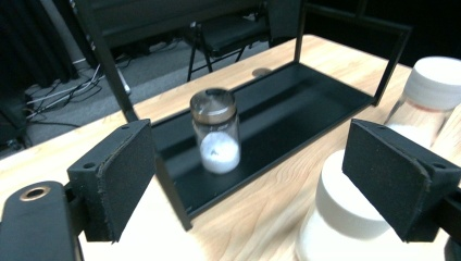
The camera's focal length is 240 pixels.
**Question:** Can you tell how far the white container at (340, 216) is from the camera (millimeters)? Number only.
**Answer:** 156

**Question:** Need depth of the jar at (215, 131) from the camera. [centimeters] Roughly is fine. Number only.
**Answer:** 27

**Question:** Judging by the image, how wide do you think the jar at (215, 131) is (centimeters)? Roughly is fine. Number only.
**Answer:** 5

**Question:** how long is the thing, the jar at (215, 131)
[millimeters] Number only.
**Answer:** 112

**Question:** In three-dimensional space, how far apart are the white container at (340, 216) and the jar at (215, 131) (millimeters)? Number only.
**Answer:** 158

